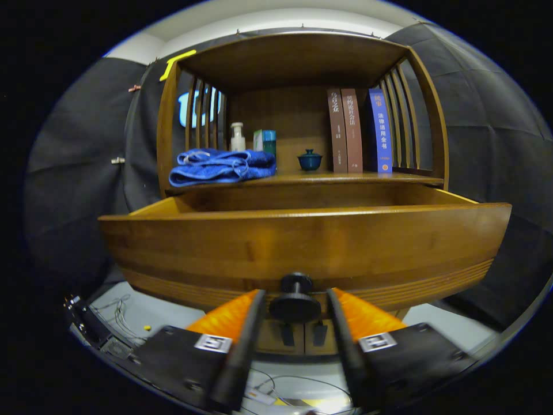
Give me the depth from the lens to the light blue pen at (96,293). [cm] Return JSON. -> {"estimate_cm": null}
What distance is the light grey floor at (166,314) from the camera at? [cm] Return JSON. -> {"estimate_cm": 46.8}
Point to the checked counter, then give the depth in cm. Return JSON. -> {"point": null, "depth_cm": null}
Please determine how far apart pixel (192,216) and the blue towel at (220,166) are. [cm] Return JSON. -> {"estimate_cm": 18.2}
